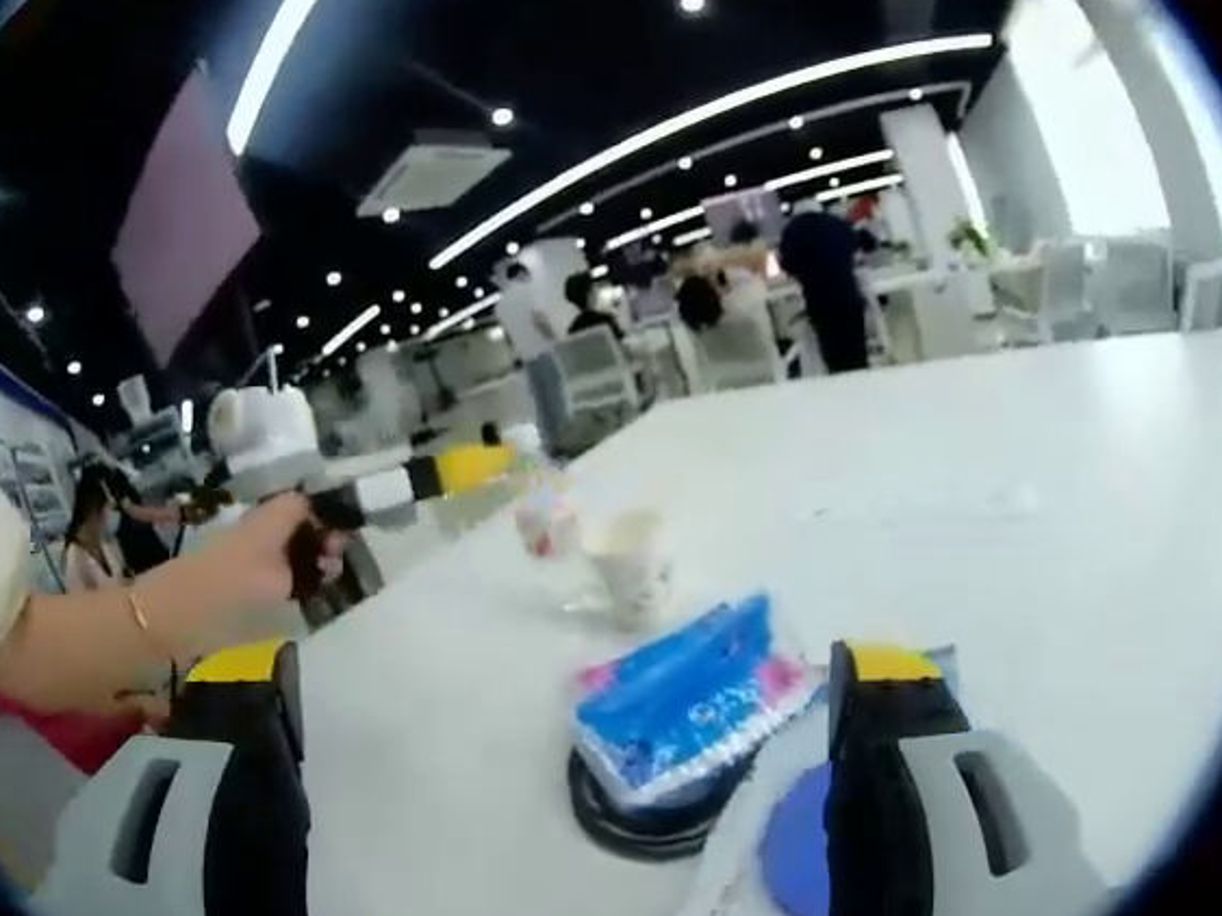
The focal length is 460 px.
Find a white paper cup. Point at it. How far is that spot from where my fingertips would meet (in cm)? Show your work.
Where the fingertips would meet: at (599, 634), depth ≈ 12.8 cm
White paper cup: at (630, 558), depth ≈ 32.9 cm
Forward = object depth - fingertip depth = 32.9 - 12.8 = 20.1 cm
Right of the fingertips ≈ 4.0 cm
Down from the fingertips ≈ 2.7 cm
Distance = sqrt(forward^2 + right^2 + down^2) = sqrt(20.1^2 + 4.0^2 + 2.7^2) = 20.7 cm
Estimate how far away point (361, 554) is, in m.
1.854
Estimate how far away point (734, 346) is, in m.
2.254
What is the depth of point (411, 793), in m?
0.236
